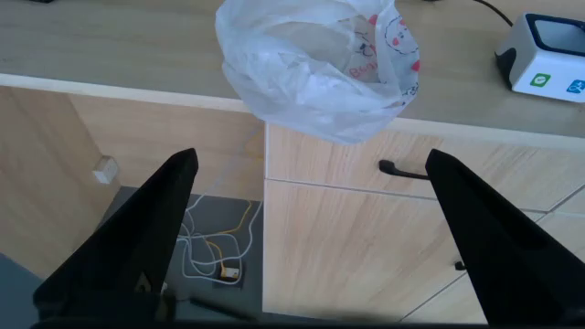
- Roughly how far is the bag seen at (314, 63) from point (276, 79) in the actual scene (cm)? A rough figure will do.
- 4 centimetres
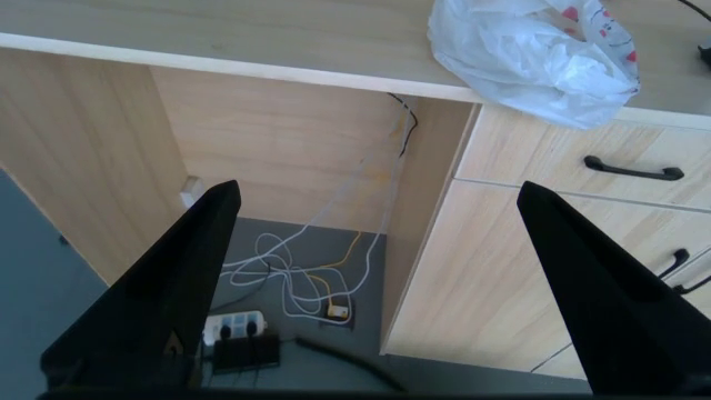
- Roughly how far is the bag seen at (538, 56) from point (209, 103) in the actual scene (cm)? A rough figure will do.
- 91 centimetres
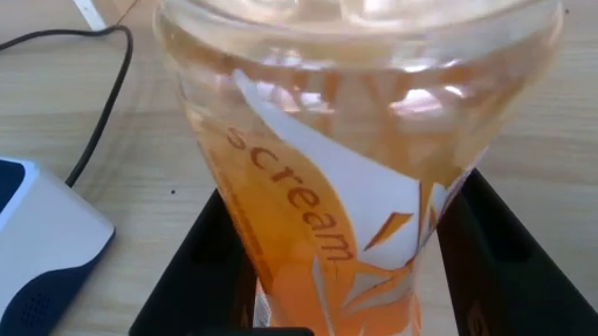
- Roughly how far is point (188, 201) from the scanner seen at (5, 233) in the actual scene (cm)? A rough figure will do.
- 9 centimetres
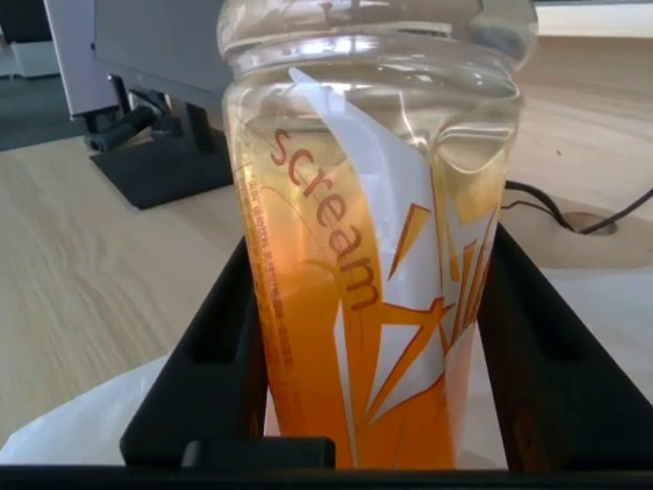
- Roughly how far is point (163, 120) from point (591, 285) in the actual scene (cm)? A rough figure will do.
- 62 centimetres
